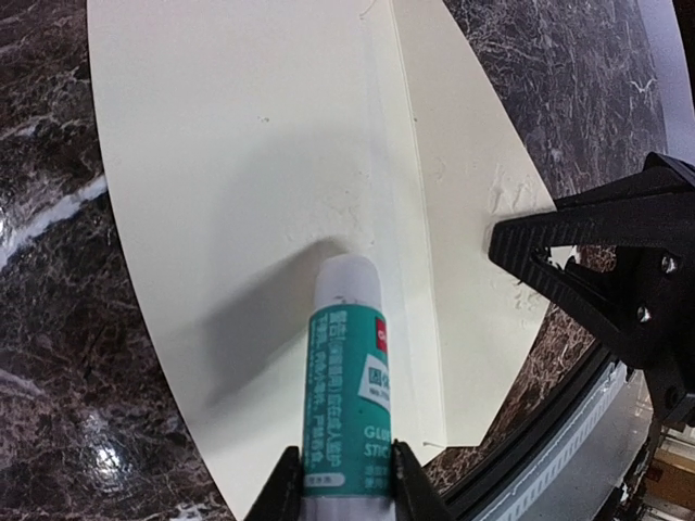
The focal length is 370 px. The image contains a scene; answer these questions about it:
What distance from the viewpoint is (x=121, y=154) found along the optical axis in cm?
9.1

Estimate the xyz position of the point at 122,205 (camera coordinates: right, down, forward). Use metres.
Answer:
(-0.061, -0.016, 0.093)

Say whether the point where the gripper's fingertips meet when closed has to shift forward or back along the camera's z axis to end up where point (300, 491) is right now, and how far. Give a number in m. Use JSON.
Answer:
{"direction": "back", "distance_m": 0.022}

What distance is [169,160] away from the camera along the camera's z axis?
98 millimetres

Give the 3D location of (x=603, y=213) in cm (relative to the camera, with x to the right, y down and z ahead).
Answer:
(8.5, -1.6, 9.8)

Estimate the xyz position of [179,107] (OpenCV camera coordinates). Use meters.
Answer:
(-0.047, -0.045, 0.097)

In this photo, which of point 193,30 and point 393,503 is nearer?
point 393,503

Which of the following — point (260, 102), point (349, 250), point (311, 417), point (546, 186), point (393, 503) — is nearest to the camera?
point (393, 503)

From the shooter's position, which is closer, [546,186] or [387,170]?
[387,170]

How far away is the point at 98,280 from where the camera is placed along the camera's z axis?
0.300ft

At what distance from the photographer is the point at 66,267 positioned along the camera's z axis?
8.6cm

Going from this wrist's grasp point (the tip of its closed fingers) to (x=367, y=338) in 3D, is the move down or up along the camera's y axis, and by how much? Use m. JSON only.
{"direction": "up", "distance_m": 0.034}

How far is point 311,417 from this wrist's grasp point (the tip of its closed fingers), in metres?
0.020

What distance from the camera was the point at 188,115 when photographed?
0.099 meters

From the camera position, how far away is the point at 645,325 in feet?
0.326

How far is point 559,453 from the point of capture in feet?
0.872

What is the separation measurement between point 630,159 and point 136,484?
0.454 m

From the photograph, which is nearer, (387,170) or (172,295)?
(172,295)

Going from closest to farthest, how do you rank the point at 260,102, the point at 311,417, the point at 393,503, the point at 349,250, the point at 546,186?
the point at 393,503
the point at 311,417
the point at 260,102
the point at 349,250
the point at 546,186

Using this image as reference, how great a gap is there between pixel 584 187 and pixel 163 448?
11.53 inches

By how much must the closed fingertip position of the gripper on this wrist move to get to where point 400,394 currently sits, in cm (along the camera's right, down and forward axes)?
(2.4, 0.2, 5.8)

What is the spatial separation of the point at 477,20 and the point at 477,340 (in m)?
0.159

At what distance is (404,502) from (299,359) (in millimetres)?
69

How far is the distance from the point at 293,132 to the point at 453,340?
0.106m

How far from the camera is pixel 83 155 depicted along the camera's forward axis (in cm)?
8.5

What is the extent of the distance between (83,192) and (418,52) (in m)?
0.129

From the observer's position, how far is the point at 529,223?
0.111 meters
